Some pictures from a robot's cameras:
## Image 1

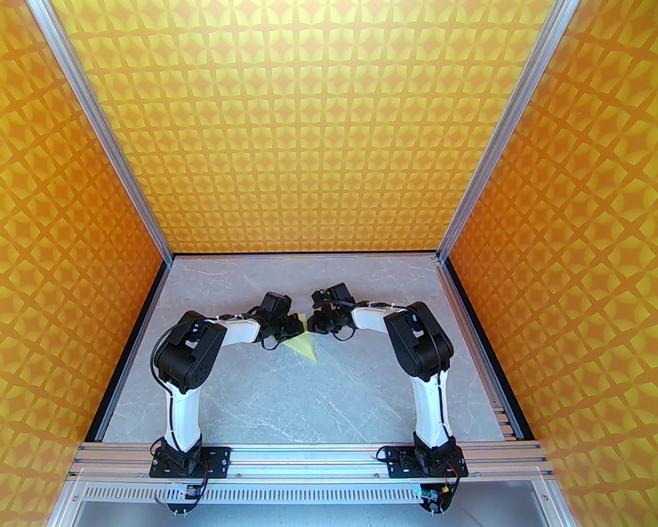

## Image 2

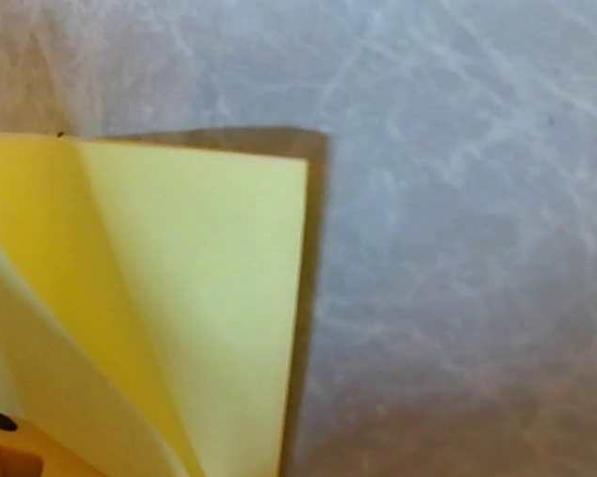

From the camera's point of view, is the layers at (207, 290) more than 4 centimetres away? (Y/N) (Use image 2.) Y.
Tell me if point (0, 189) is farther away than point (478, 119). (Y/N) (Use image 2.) Y.
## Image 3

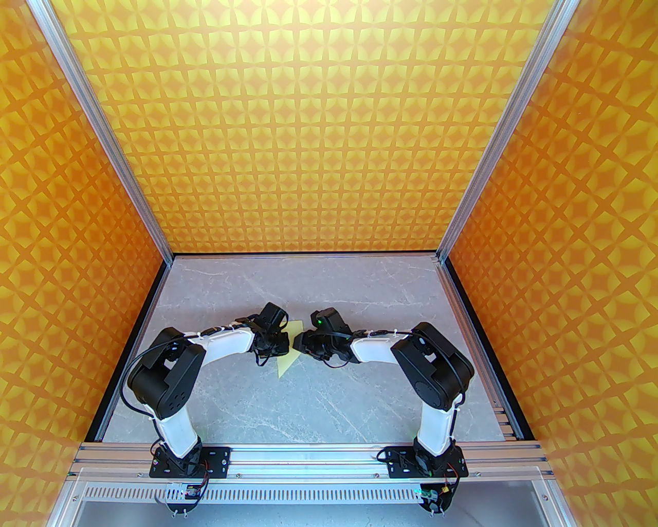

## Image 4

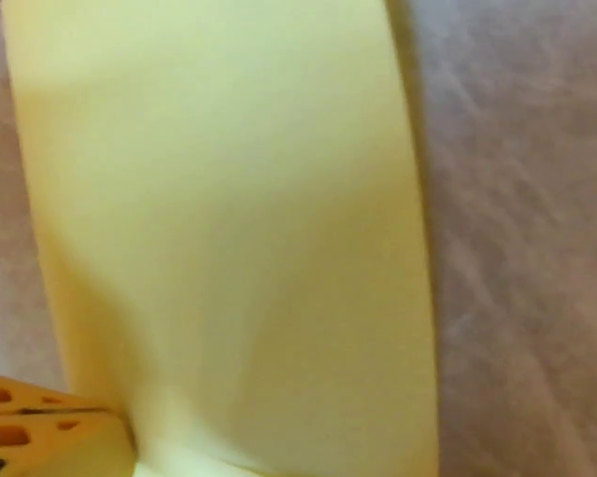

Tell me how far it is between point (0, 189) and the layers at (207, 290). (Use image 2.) Approx. 5.7 centimetres.
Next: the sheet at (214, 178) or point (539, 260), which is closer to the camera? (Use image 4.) Point (539, 260).
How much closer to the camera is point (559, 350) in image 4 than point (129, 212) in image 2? 2.5 centimetres.
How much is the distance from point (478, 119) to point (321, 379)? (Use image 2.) Approx. 3.9 centimetres.
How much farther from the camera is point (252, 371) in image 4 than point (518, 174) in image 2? 3.5 centimetres.
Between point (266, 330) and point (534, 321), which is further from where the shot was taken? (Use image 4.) Point (266, 330).
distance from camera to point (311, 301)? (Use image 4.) Approx. 9.4 centimetres.
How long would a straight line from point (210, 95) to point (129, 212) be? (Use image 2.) Approx. 2.2 centimetres.
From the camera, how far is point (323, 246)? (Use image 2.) Approx. 8.2 centimetres.
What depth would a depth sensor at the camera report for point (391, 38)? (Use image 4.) Approx. 8.0 centimetres.
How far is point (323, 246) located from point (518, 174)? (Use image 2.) Approx. 2.7 centimetres.
